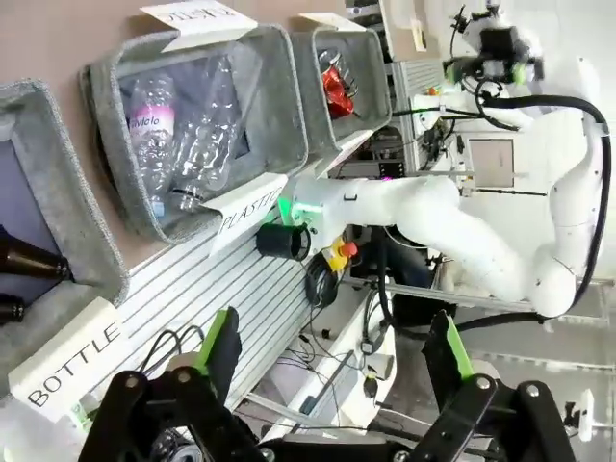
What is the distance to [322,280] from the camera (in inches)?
40.23

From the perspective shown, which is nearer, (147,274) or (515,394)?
(515,394)

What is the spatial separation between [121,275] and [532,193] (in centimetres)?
340.9

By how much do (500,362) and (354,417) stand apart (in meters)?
2.293

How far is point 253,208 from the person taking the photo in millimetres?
465

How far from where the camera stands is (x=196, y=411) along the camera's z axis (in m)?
0.084

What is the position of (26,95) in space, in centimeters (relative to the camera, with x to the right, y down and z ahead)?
(-24.1, -12.0, 21.1)

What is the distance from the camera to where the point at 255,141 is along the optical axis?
0.553m

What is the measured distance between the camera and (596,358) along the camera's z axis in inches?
91.75

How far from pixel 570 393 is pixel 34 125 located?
3467mm

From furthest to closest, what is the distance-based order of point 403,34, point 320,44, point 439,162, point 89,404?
point 439,162 > point 403,34 > point 320,44 > point 89,404

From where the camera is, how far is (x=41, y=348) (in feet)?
0.762

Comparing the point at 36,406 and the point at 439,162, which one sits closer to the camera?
the point at 36,406

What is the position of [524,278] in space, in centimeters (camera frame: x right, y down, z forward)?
(44.5, 8.8, 62.3)

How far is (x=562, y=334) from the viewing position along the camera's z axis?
2688 mm

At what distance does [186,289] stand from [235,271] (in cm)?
13.9

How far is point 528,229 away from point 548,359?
1.272 meters

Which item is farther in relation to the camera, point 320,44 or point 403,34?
point 403,34

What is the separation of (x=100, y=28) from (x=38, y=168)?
7.34 inches

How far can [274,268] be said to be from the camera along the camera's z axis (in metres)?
0.874

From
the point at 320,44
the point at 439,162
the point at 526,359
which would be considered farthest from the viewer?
the point at 526,359

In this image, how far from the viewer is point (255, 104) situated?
526 mm

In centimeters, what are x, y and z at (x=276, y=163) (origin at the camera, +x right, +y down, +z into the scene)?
(-5.1, -11.8, 55.4)
